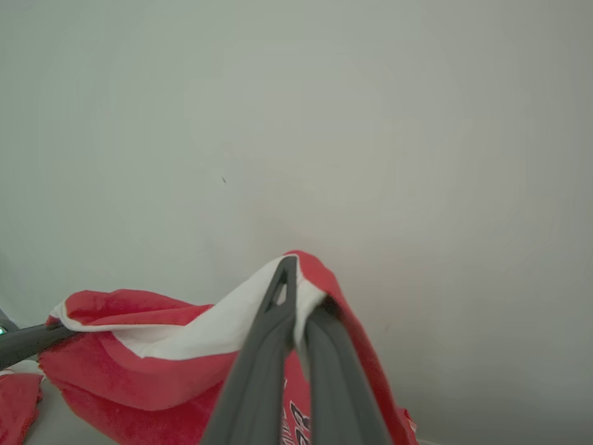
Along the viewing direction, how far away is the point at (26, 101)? About 49.1 centimeters.
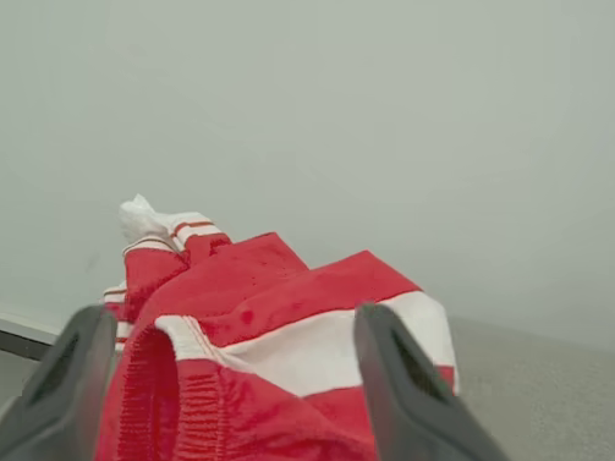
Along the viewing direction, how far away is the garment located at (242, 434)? About 19.8 centimeters.
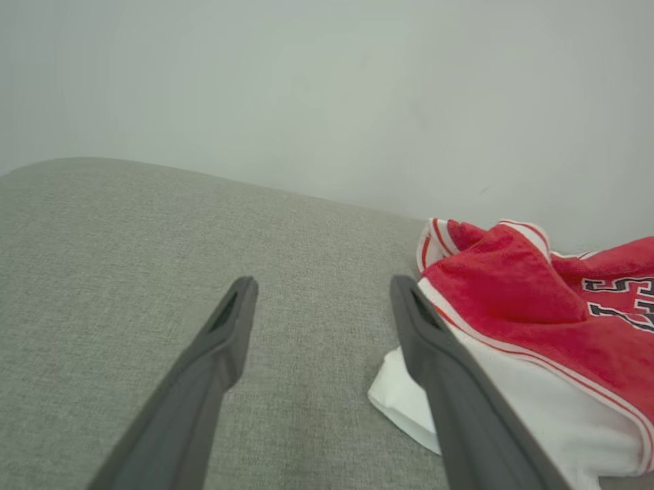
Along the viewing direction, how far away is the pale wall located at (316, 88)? About 47.9 centimeters.
